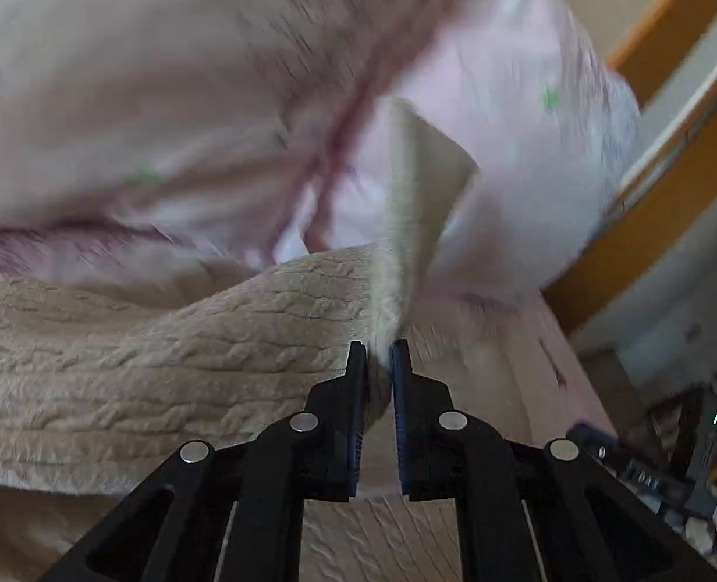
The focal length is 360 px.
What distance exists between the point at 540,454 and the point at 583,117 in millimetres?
299

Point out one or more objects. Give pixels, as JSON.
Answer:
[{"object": "cream sweater", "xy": [149, 349]}]

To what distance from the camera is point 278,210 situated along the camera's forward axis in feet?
0.85

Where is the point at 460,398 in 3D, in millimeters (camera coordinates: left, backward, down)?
(-83, -282, 90)

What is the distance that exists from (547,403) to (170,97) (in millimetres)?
441

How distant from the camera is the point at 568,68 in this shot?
21.4cm

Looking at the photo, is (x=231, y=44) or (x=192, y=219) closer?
(x=231, y=44)

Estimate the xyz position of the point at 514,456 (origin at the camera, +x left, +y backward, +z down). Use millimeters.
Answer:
(-33, -66, 36)

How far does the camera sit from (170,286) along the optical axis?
0.19 meters

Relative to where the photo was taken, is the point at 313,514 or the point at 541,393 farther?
the point at 541,393

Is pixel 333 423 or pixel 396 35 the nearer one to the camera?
pixel 333 423

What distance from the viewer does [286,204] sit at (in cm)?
25.7

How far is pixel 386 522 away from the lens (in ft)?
0.59

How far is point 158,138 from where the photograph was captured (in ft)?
0.52

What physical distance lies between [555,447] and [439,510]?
0.18m

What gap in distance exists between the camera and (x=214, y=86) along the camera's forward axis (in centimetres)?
15.1

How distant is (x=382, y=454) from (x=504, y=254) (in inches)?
9.56

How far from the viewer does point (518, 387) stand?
342 millimetres
